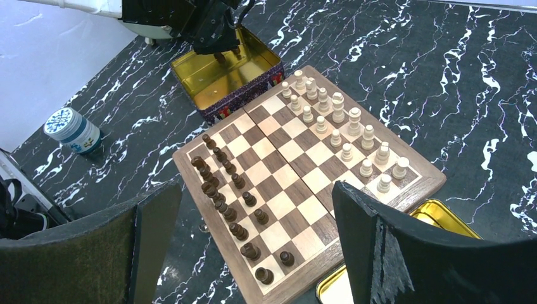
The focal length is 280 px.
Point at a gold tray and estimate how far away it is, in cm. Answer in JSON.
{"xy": [211, 79], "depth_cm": 55.9}
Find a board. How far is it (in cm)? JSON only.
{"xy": [273, 145], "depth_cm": 41.9}
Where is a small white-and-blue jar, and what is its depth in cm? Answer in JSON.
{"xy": [69, 129], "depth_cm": 50.2}
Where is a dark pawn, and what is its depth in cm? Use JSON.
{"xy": [263, 273], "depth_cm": 30.5}
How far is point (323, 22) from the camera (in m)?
0.58
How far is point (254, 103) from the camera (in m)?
0.47
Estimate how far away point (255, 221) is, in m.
0.36
